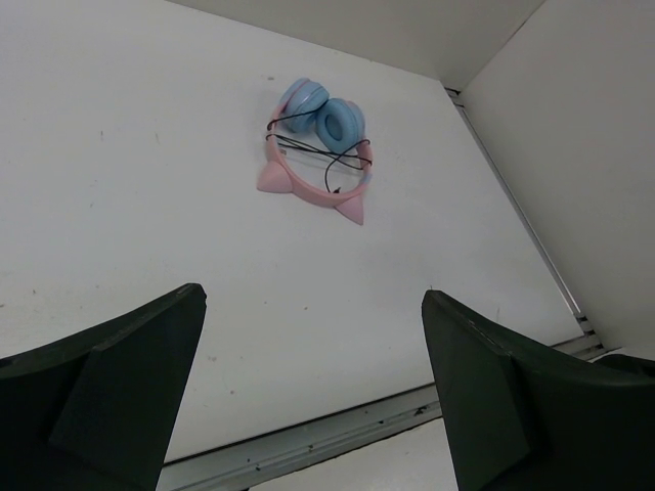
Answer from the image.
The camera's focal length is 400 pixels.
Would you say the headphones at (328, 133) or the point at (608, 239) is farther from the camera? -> Farther: the point at (608, 239)
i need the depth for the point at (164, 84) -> I'd say 56.9 centimeters.
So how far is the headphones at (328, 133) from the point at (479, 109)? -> 60.0 centimeters
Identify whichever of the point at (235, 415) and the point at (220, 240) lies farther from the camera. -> The point at (220, 240) lies farther out.
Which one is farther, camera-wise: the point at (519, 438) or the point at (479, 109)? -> The point at (479, 109) sits farther back.
